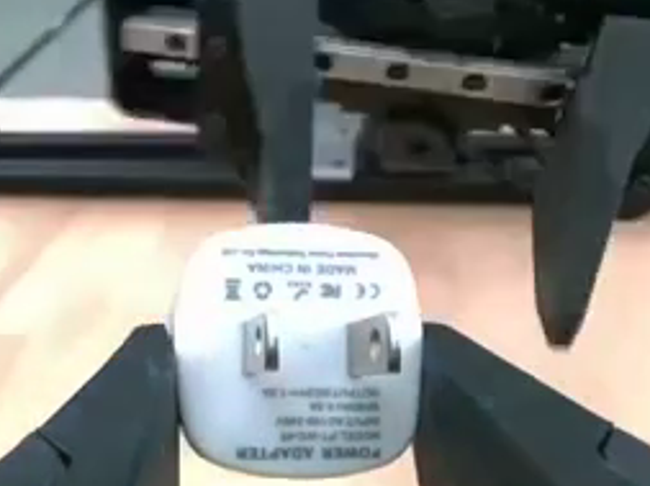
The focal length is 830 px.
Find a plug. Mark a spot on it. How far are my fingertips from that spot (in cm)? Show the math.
Where the fingertips would meet: pixel (289, 354), depth ≈ 11.0 cm
Plug: pixel (294, 312), depth ≈ 9.2 cm
Forward = object depth - fingertip depth = 9.2 - 11.0 = -1.8 cm
Right of the fingertips ≈ -0.1 cm
Down from the fingertips ≈ -0.8 cm
Total distance = √(forward² + right² + down²) = √((-1.8)² + (-0.1)² + (-0.8)²) = 2.0 cm
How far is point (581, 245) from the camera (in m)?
0.164
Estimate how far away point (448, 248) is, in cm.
50.3
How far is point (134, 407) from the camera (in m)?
0.080
